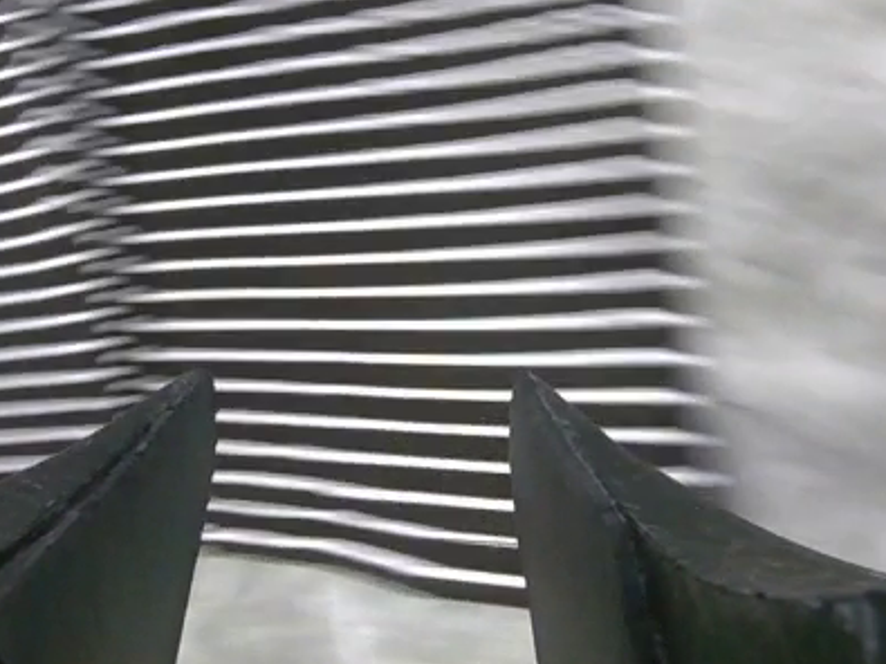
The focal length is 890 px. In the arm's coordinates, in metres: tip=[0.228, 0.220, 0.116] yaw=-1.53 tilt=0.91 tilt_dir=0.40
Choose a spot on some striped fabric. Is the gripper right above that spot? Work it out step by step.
Striped fabric: at (261, 68)
Spot straight below the gripper: (534, 342)
Offset right in the image ≈ -0.087 m
Offset up in the image ≈ 0.082 m
Image right, in the arm's axes = (cos(yaw), sin(yaw)) = (cos(-1.53), sin(-1.53)) = (0.041, -0.999)
Image up, in the arm's axes = (-sin(yaw), cos(yaw)) = (0.999, 0.041)
Move = offset right · image right + offset up · image up = -0.087 · (0.041, -0.999) + 0.082 · (0.999, 0.041) = (0.078, 0.090) m
New position = tip + move = (0.228, 0.220) + (0.078, 0.090) = (0.306, 0.310) m
Distance to move = √(0.078² + 0.090²) = 0.119 m
Lined up (within 0.02 m)? 0.119 ≥ 0.02, so no
